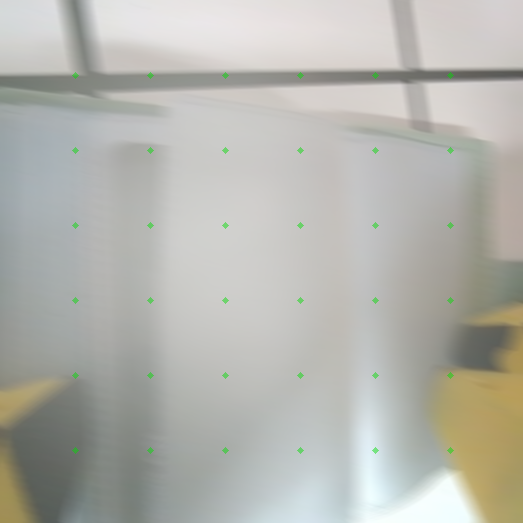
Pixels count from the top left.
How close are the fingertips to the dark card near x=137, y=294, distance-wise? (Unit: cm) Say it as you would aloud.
Four centimetres.
